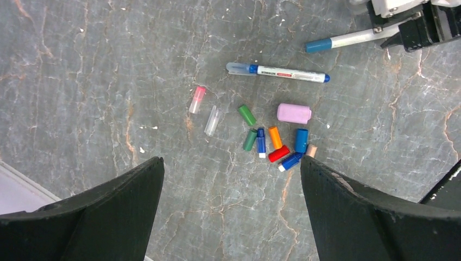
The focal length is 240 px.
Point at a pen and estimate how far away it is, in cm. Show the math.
Pixel: (241, 69)
Edge pixels: (226, 67), (329, 77)
Apparent size = √((329 − 226)² + (77 − 67)²) = 103 px
Physical size ≈ 13.5 cm
Distance from the camera = focal length × physical size / apparent size = 240 × 13.5 / 103 = 31.5 cm
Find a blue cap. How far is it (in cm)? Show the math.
Pixel: (301, 132)
Edge pixels: (299, 153), (303, 129)
Apparent size = √((303 − 299)² + (153 − 129)²) = 24 px
Physical size ≈ 3.3 cm
Distance from the camera = focal length × physical size / apparent size = 240 × 3.3 / 24 = 33.0 cm
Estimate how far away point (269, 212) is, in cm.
36.4
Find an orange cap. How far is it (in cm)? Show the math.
Pixel: (274, 134)
Edge pixels: (271, 126), (279, 147)
Apparent size = √((279 − 271)² + (147 − 126)²) = 22 px
Physical size ≈ 3.1 cm
Distance from the camera = focal length × physical size / apparent size = 240 × 3.1 / 22 = 33.8 cm
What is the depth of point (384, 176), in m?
0.32
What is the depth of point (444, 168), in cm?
30.3
